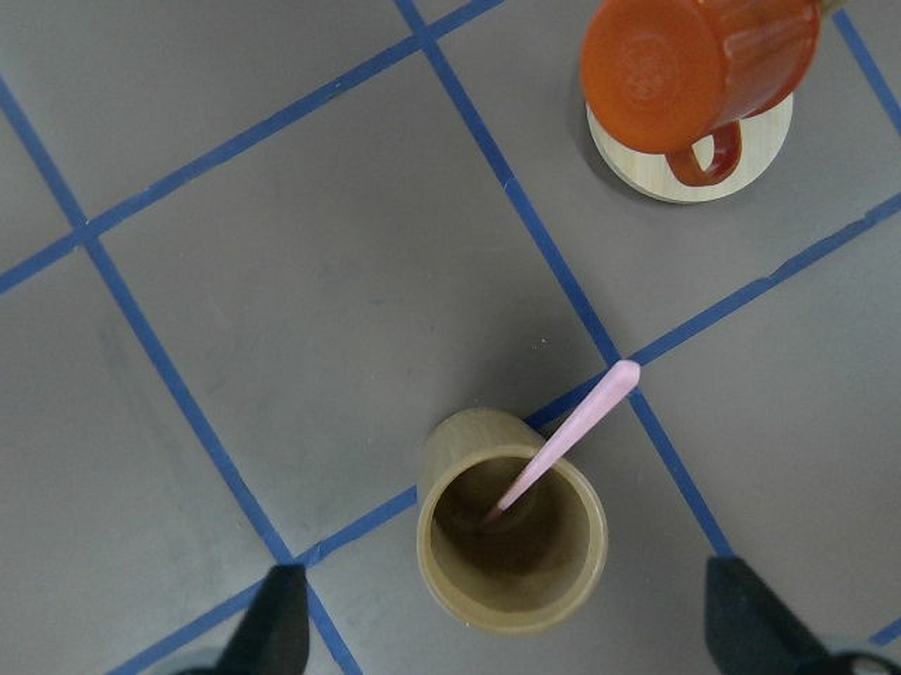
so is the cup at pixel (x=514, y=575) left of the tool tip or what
No.
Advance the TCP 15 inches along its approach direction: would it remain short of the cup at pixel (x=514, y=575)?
No.
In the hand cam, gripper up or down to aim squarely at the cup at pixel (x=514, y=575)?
Down.
